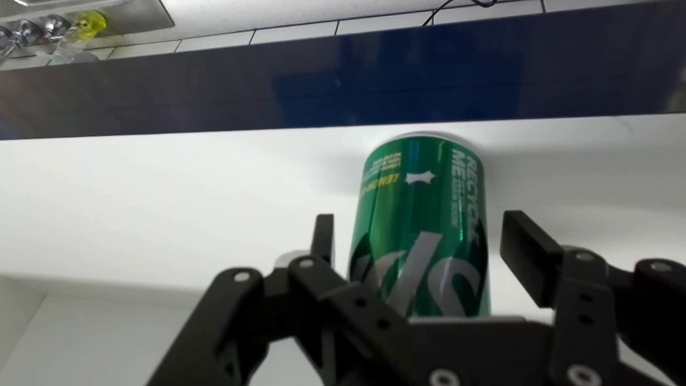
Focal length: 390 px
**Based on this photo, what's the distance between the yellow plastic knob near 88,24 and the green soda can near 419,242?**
about 43.6 inches

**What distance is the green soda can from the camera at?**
about 5.6 inches

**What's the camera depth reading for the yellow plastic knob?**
about 37.0 inches

